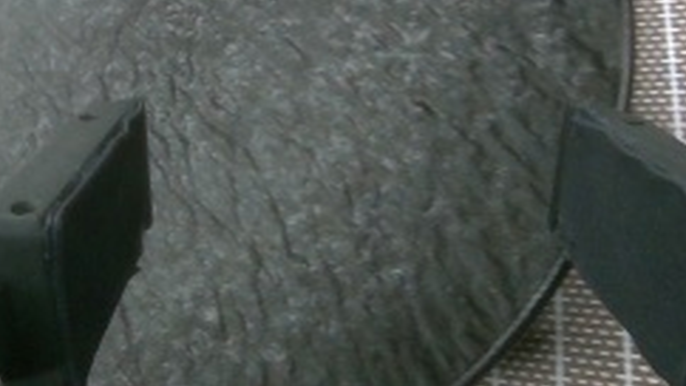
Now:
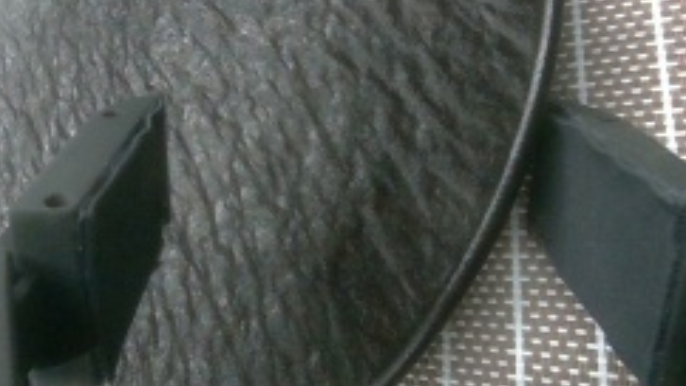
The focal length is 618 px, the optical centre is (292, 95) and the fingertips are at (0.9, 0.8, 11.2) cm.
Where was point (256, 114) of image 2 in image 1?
[331, 142]
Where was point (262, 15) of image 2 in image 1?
[339, 57]
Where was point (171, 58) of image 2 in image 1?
[242, 81]
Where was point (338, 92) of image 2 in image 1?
[416, 131]
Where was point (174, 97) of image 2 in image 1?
[242, 116]
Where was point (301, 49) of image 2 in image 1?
[380, 91]
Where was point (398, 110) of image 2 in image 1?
[479, 154]
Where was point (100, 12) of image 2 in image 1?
[163, 29]
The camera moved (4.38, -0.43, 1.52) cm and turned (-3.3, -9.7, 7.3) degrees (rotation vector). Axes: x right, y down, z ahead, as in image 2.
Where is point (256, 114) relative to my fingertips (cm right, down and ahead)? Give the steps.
In image 1: (331, 142)
Lens distortion: small
Corrected for the turn = (331, 142) rotated by (3.3, 9.7, -7.3) degrees = (441, 95)
Disparity in x = 441 - 256 = 185 px
Pixels from centre = 441 - 292 = 149 px
Depth = (focal length · move right - pixels from centre · move ahead) / disparity = (618 · 4.38 - 149 · 1.52) / 185 = (2706.84 - 226.48) / 185 = 2480.36 / 185 = 13.4 cm
Right of the camera = (x - centre x) · depth / focal length = (256 - 292) · 13.4 / 618 = -0.8 cm
Down from the camera = (y - centre y) · depth / focal length = (114 - 95) · 13.4 / 618 = 0.4 cm
From the fingertips = (right, down, depth) - fingertips = (-0.8, 0.4, 13.4) - (0.9, 0.8, 11.2) = (-1.7, -0.4, 2.2) cm
Between the fingers? no
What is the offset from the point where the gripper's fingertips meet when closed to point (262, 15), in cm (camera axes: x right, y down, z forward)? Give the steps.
In image 1: (339, 57)
Lens distortion: small
Corrected for the turn = (339, 57) rotated by (3.3, 9.7, -7.3) degrees = (439, 7)
Disparity in x = 439 - 262 = 177 px
Pixels from centre = 439 - 292 = 147 px
Depth = (focal length · move right - pixels from centre · move ahead) / disparity = (618 · 4.38 - 147 · 1.52) / 177 = (2706.84 - 223.44) / 177 = 2483.4 / 177 = 14.0 cm
Right of the camera = (x - centre x) · depth / focal length = (262 - 292) · 14.0 / 618 = -0.7 cm
Down from the camera = (y - centre y) · depth / focal length = (15 - 95) · 14.0 / 618 = -1.8 cm
From the fingertips = (right, down, depth) - fingertips = (-0.7, -1.8, 14.0) - (0.9, 0.8, 11.2) = (-1.6, -2.6, 2.8) cm
Between the fingers? no
